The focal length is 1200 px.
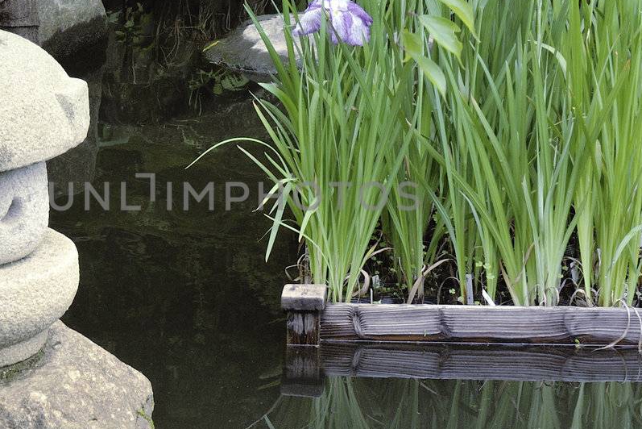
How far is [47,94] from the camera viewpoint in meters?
2.74

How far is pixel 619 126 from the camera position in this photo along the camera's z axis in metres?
3.50

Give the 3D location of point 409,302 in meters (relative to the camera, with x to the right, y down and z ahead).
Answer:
(0.28, 0.28, 3.81)

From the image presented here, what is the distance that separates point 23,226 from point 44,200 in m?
0.10

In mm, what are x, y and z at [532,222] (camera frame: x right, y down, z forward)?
(620, 22, 3587)

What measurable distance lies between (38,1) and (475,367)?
383 centimetres

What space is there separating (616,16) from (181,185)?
6.50 ft

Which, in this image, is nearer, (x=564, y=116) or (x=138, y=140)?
(x=564, y=116)

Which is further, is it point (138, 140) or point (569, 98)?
point (138, 140)

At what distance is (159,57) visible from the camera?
6740mm

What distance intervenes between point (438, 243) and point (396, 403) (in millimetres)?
702

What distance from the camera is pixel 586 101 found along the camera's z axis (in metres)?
3.57

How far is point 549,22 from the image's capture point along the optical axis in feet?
12.1

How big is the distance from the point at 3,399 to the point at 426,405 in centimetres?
124

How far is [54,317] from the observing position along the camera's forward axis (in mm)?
2929

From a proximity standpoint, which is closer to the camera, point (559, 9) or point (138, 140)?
point (559, 9)

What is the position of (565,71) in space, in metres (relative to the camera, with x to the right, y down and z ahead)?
(0.70, -0.41, 3.52)

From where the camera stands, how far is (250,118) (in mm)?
5769

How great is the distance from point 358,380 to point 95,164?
1.98 meters

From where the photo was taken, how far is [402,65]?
3.65m

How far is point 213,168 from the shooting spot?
198 inches
